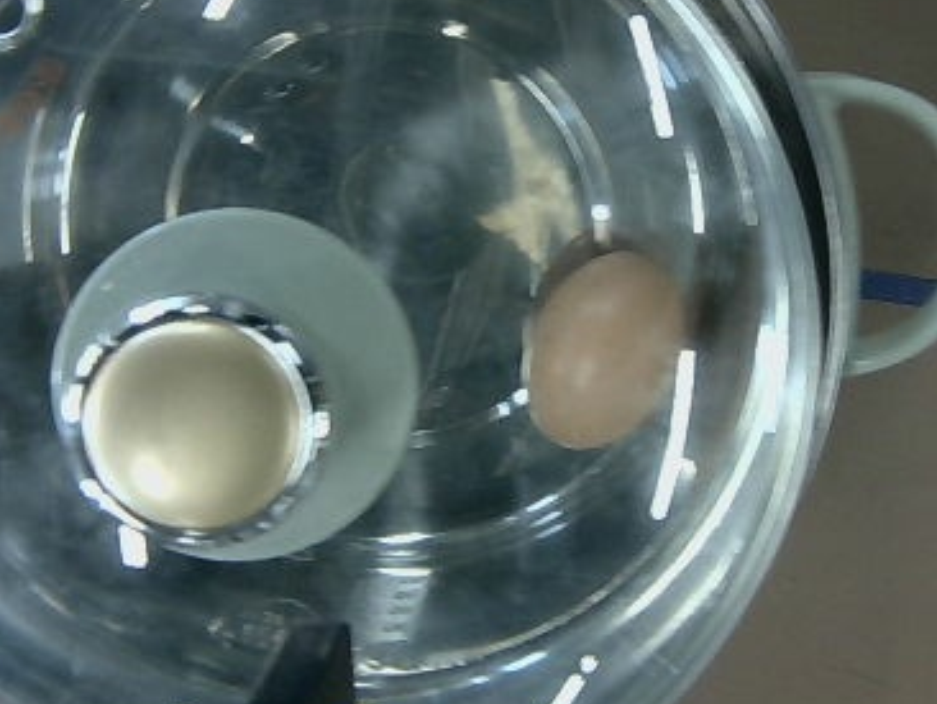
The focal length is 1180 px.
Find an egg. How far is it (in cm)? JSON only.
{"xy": [608, 331], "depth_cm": 31.2}
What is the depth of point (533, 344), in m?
0.325
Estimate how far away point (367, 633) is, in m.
0.308
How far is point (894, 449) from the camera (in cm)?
40.6
